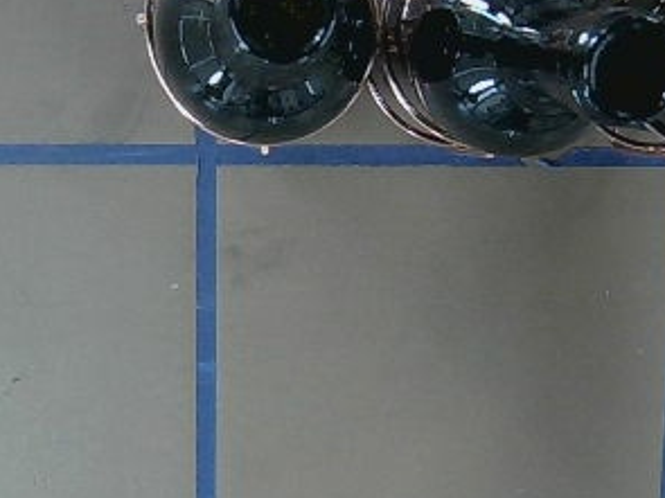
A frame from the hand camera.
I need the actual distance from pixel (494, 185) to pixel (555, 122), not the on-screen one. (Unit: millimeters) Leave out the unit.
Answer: 173
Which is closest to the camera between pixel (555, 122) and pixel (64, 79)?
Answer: pixel (555, 122)
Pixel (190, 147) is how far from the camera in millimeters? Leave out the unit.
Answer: 497
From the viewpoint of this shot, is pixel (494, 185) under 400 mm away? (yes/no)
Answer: no
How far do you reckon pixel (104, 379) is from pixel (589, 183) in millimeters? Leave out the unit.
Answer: 256
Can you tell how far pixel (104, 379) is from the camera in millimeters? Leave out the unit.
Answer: 505
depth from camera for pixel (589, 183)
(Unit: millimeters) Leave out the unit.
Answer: 515
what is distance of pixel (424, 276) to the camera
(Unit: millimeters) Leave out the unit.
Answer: 513
